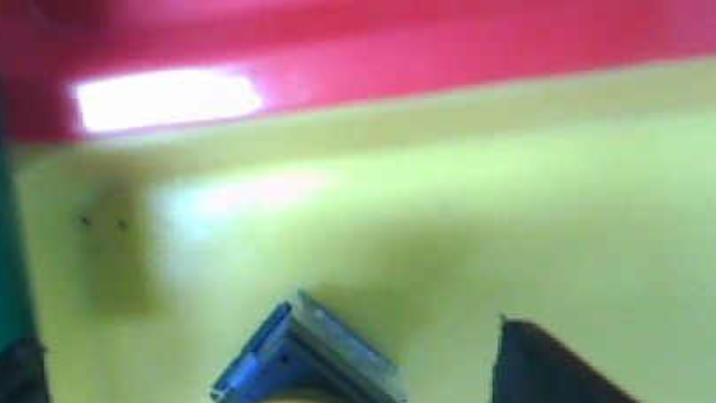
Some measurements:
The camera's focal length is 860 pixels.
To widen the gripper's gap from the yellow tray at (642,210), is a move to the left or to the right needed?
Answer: left
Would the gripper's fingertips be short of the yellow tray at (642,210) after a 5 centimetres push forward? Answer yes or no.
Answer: yes
